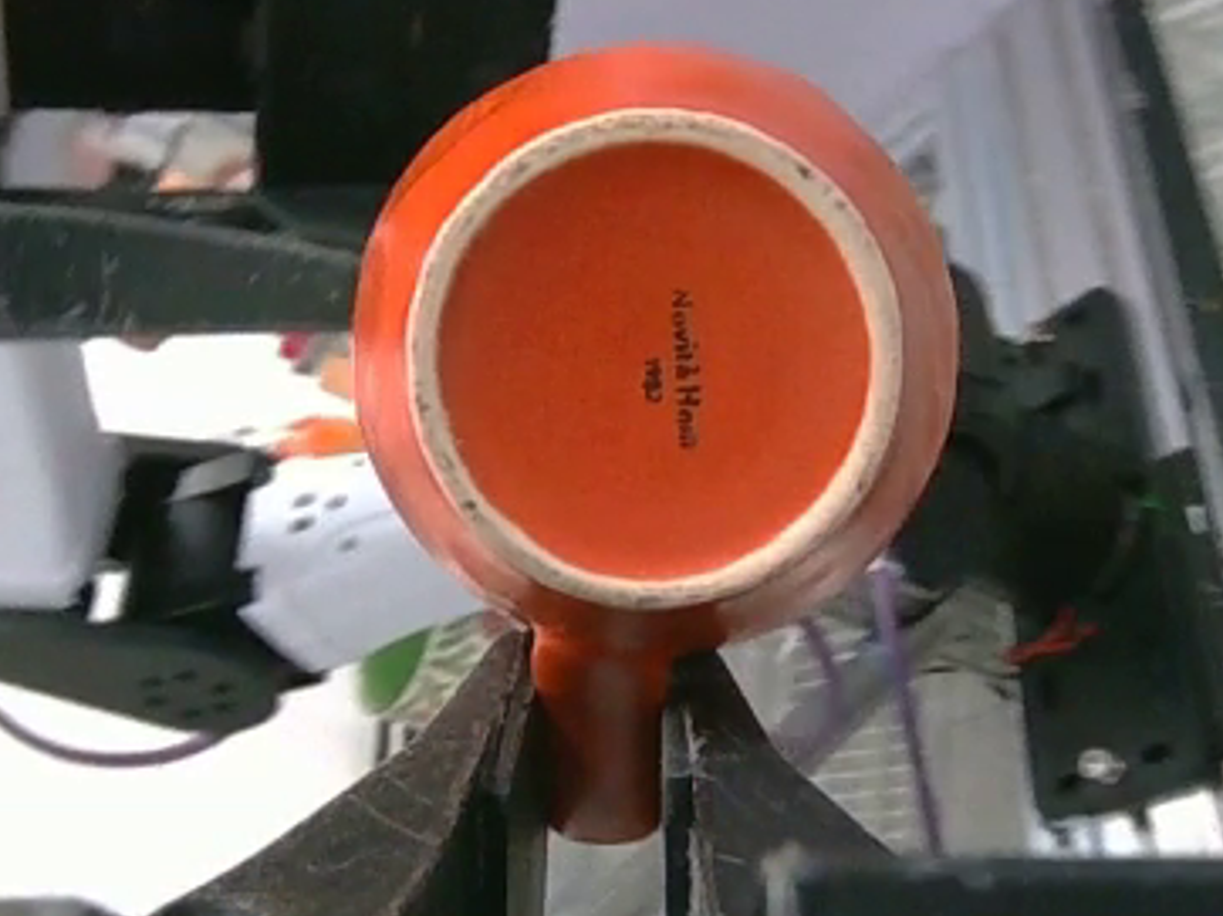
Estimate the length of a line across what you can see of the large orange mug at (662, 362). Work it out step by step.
Real size ≈ 4.9 cm
Opposite edges: (520, 78), (789, 616)
Apparent size = sqrt((789 - 520)^2 + (616 - 78)^2) = 602 px
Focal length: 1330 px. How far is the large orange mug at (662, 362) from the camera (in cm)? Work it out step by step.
Depth = focal length * real size / apparent size = 1330 * 4.9 / 602 = 10.8 cm
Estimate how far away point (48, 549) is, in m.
0.42
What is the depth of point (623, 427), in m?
0.10
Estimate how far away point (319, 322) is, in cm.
19.4
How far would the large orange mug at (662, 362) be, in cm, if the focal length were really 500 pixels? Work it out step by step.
Depth = focal length * real size / apparent size = 500 * 4.9 / 602 = 4.1 cm
